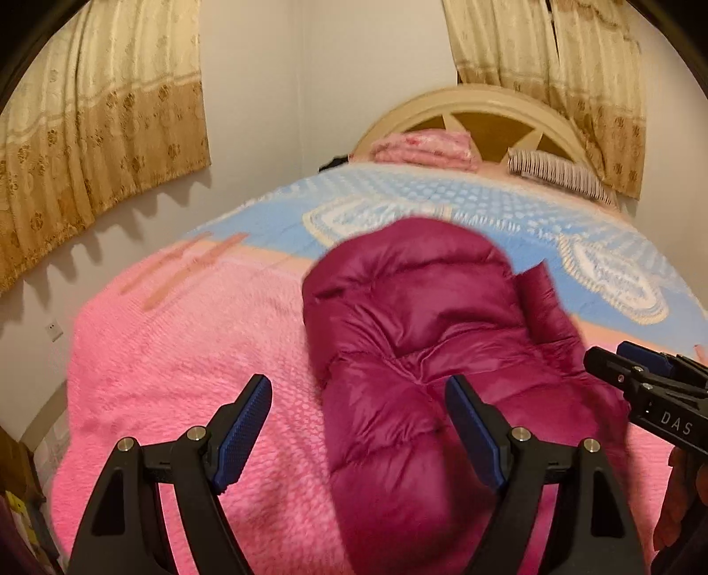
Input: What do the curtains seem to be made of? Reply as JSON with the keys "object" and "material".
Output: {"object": "curtains", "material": "fabric"}
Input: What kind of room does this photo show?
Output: It shows a bedroom with patterned curtains hanging on pale walls.
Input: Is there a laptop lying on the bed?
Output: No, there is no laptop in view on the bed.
Input: Please tell me the depth of the bed located at <176, 354> as seen from the camera.
Output: 25.7 centimetres
